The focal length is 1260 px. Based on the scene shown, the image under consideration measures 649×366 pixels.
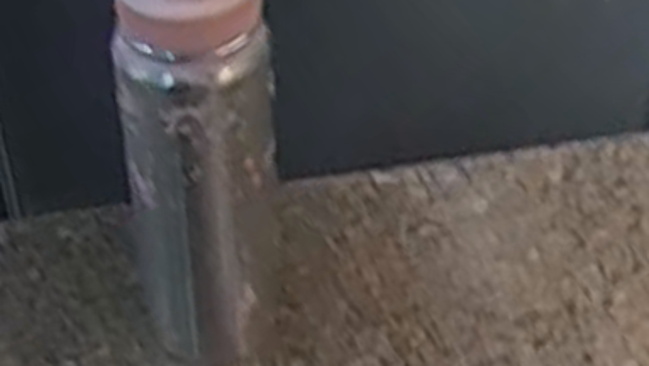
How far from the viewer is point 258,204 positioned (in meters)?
0.645

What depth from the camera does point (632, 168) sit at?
843mm

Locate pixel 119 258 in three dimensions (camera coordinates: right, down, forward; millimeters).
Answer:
(-127, 47, 773)

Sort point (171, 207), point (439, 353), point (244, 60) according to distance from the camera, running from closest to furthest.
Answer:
1. point (244, 60)
2. point (171, 207)
3. point (439, 353)

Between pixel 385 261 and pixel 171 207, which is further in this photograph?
pixel 385 261

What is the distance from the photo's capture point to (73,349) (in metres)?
0.729

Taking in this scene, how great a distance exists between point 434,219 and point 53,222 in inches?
9.71

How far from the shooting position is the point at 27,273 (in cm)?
77.3

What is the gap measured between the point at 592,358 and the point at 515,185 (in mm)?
137

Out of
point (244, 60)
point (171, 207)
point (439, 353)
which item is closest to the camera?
point (244, 60)

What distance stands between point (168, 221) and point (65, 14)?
0.659 m

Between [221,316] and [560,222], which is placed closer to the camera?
[221,316]

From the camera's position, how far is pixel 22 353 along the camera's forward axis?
2.398 ft

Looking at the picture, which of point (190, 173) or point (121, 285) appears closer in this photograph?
point (190, 173)

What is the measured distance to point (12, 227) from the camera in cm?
81.3

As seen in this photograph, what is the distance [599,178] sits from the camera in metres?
0.835

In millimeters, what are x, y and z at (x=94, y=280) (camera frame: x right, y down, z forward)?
(-142, 60, 766)

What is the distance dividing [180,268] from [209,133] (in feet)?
0.382

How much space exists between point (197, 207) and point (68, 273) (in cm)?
16.7

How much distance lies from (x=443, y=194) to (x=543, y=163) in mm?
74

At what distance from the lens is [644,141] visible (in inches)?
33.93

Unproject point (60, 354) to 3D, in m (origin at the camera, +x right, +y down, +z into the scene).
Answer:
(-0.156, 0.102, 0.728)

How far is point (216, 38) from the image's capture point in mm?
584
